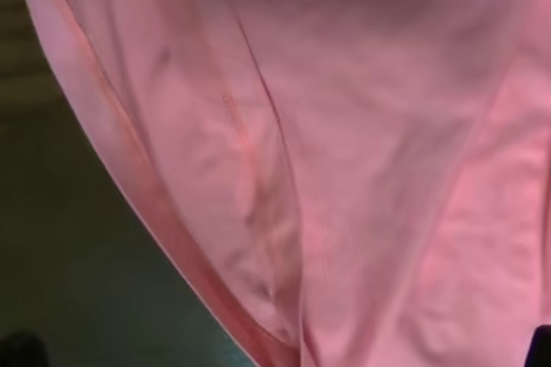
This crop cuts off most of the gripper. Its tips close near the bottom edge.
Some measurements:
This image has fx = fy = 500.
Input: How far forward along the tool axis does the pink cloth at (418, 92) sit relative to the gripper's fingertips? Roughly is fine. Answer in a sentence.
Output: Looking down the gripper's axis, the fingertips are behind the pink cloth by 13 centimetres.
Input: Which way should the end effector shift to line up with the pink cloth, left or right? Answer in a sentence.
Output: Relative to my fingers, the pink cloth is on my right.
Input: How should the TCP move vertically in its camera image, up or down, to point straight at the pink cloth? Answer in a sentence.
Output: In the camera picture, the jaws need to travel toward the pink cloth by going up.
